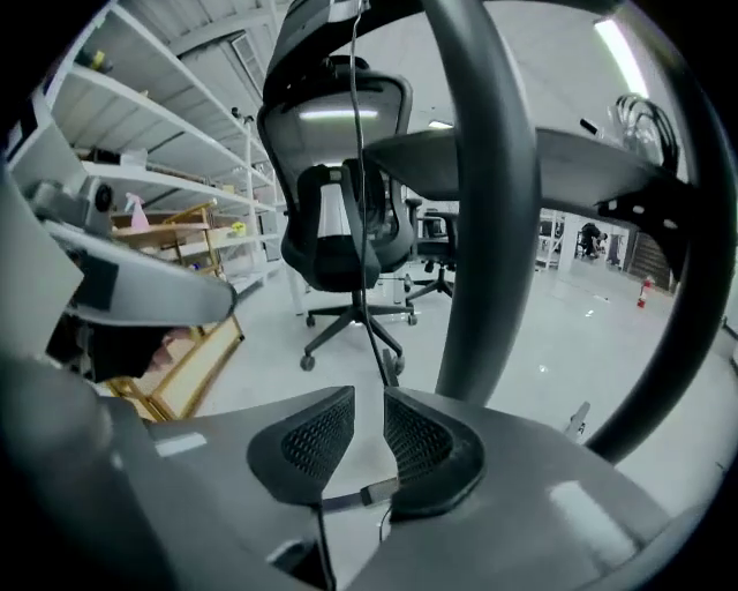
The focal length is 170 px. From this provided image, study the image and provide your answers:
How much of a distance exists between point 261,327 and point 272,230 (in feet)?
7.424

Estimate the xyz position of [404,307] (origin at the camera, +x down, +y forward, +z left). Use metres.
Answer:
(0.052, 0.979, -0.195)

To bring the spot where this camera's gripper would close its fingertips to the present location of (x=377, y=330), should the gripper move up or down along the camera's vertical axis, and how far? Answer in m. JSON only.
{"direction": "down", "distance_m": 0.087}

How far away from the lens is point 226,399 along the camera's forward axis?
52.3 cm

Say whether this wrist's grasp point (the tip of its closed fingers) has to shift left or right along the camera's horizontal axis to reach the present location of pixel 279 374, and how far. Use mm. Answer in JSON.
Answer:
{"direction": "left", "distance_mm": 381}

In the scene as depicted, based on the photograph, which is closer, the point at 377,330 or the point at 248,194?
the point at 377,330

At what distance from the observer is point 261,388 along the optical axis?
1.951 ft

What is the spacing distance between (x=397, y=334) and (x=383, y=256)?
50.8 cm

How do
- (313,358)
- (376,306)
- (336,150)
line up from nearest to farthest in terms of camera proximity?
(336,150)
(313,358)
(376,306)

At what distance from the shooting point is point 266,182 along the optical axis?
6.907 ft

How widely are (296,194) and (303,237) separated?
6.70 inches

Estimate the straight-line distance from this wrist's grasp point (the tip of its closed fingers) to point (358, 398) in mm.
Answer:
538

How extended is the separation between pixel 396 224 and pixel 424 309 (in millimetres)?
749

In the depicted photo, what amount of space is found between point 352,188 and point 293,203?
0.246m

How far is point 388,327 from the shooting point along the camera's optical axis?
98.2 cm

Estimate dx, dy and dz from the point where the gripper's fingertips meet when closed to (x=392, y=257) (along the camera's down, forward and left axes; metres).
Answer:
(-0.182, 0.439, -0.080)

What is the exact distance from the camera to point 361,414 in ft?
1.623

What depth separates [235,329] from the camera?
34.66 inches

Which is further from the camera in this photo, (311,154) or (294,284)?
(294,284)

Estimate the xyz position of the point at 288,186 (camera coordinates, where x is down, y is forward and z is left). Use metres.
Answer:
(-0.395, 0.521, 0.285)

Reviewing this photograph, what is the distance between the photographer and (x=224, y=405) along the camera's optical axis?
49.7 cm

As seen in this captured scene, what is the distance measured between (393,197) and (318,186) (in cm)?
24.1

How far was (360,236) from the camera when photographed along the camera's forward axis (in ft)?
1.656

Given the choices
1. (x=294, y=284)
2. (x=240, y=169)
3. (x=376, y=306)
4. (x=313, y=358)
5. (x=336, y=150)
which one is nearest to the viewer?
(x=336, y=150)

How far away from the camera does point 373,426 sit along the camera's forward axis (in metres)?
0.453

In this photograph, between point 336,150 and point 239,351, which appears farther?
point 239,351

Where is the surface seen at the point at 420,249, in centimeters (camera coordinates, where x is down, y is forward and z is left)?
(-28.6, 98.5, -29.7)
